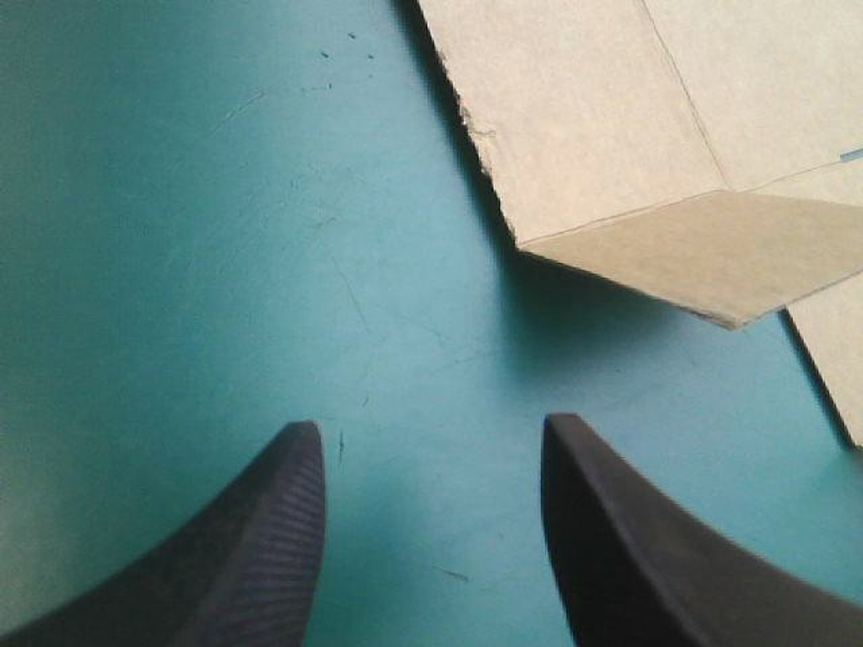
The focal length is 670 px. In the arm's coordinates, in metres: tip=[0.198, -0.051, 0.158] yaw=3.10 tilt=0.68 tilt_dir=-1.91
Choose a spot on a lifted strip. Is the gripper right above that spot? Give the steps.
Lifted strip: pixel (701, 248)
Where the gripper would land: (363, 476)
Error right in the picture ≈ 0.094 m
Error up in the picture ≈ 0.062 m
Picture right, in the arm's axes = (cos(yaw), sin(yaw)) = (cos(3.10), sin(3.10)) = (-0.999, 0.042)
Picture up, in the arm's axes = (-sin(yaw), cos(yaw)) = (-0.042, -0.999)
Move = error right × picture right + error up × picture up = 0.094 × (-0.999, 0.042) + 0.062 × (-0.042, -0.999) = (-0.097, -0.058) m
New position = tip + move = (0.198, -0.051) + (-0.097, -0.058) = (0.101, -0.109) m
Length of the move = √((-0.097)² + (-0.058)²) = 0.113 m
Lined up (within 0.02 m)? 0.113 ≥ 0.02, so no
